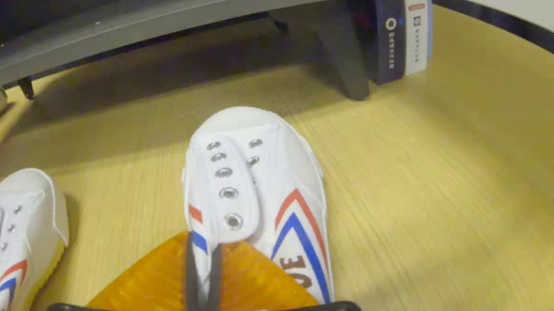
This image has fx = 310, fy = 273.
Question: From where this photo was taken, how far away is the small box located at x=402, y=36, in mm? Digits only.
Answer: 262

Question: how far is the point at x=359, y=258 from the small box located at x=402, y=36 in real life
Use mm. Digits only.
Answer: 232

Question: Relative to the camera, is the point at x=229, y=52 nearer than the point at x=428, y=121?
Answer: no

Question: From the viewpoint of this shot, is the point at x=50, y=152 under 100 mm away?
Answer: no

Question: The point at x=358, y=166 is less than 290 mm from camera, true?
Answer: yes

